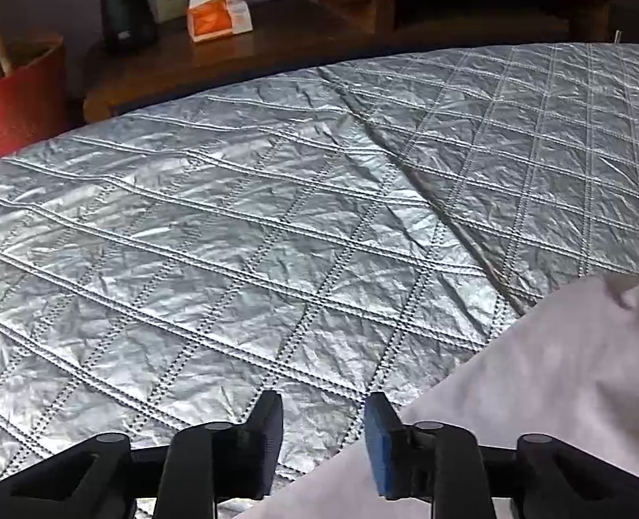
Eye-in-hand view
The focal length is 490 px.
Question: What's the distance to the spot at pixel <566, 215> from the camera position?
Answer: 339 millimetres.

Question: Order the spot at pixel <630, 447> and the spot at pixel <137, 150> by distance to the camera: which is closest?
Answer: The spot at pixel <630, 447>.

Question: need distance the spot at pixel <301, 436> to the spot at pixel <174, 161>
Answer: 261 millimetres.

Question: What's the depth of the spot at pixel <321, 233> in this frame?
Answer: 335 millimetres.

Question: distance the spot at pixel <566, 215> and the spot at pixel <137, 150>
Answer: 366 millimetres.

